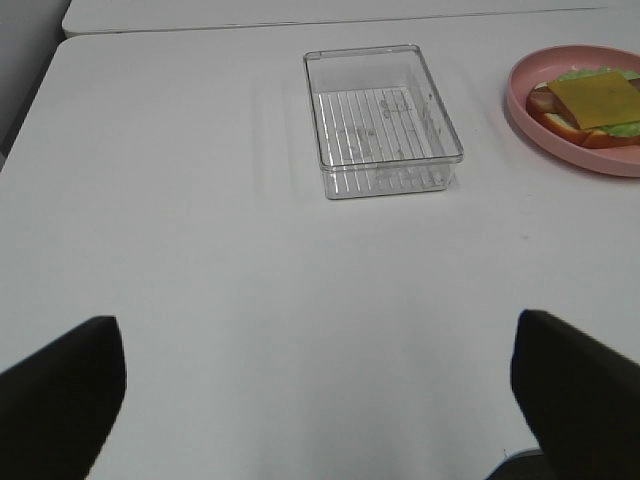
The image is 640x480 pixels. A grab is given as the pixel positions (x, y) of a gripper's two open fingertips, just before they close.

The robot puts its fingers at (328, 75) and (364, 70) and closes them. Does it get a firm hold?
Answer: No

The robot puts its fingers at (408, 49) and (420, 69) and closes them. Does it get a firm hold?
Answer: No

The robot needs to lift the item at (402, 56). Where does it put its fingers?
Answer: [[405, 115], [452, 107]]

